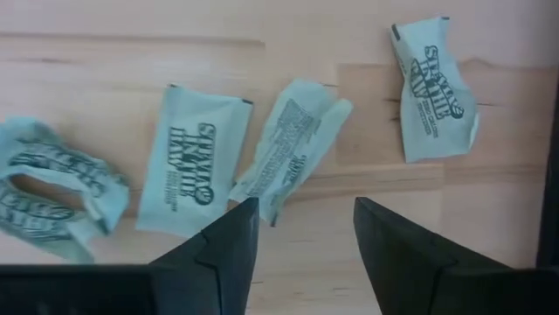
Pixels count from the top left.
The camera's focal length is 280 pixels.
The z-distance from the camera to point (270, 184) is 0.123 metres.
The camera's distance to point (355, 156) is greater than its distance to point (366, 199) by 0.023 metres.
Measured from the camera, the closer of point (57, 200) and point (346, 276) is point (57, 200).
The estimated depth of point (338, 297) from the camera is 0.136 metres.
